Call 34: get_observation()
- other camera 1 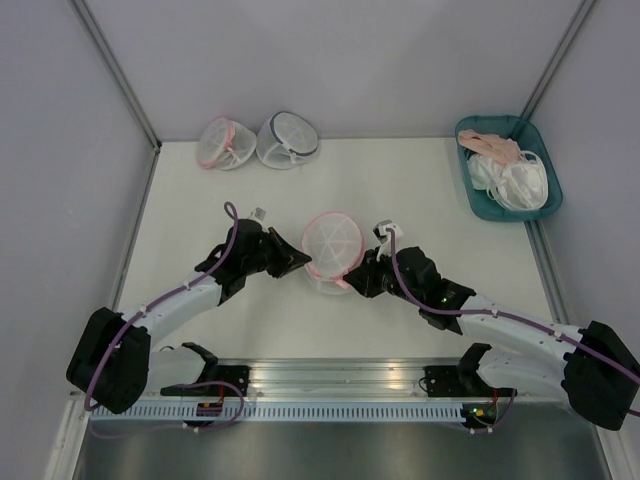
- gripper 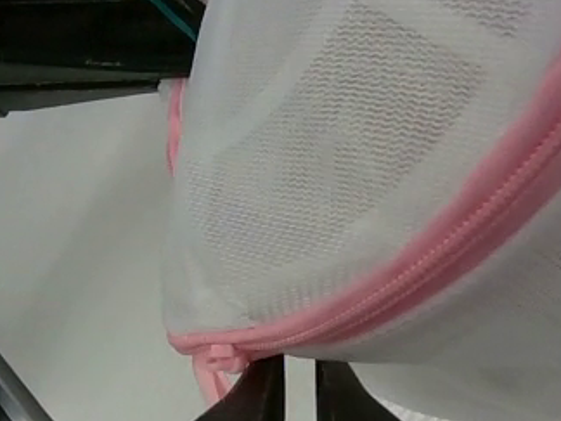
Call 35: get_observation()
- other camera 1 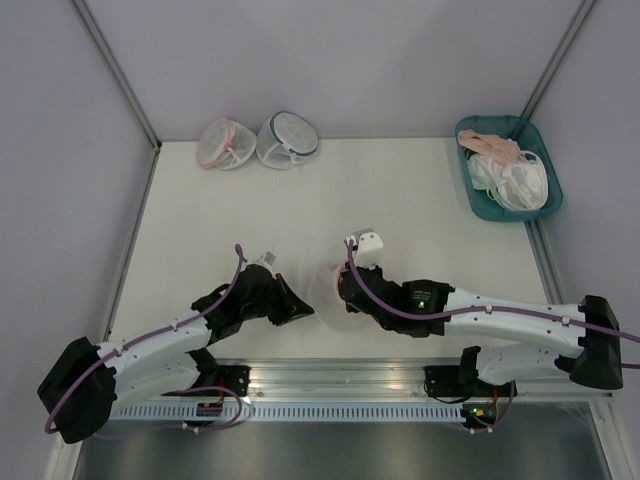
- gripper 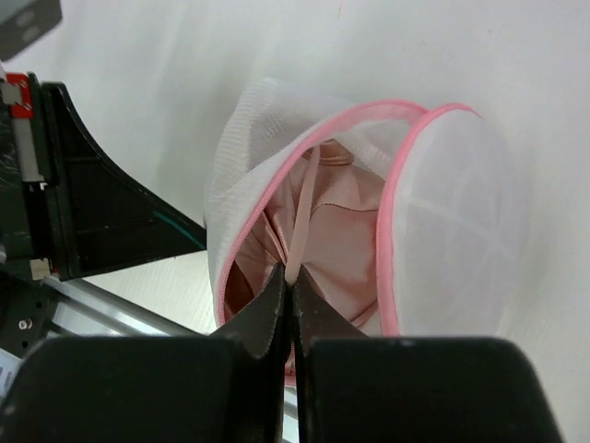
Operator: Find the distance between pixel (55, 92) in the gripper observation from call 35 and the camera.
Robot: Estimated at 17.8 cm.
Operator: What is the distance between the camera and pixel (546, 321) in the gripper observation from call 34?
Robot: Roughly 11.9 cm from the viewpoint.
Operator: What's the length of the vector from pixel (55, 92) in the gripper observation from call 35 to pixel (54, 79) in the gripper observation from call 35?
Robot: 22.2 cm or so.
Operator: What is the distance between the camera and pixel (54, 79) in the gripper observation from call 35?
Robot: Maybe 35.1 cm.
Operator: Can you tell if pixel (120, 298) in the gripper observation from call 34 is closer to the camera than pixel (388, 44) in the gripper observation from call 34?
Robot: nope
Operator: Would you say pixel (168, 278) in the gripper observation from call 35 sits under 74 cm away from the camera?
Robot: yep
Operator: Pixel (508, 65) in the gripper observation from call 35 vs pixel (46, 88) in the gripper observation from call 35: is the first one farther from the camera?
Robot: yep
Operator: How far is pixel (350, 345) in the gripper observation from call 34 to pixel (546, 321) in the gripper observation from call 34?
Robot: It's about 3.7 cm.
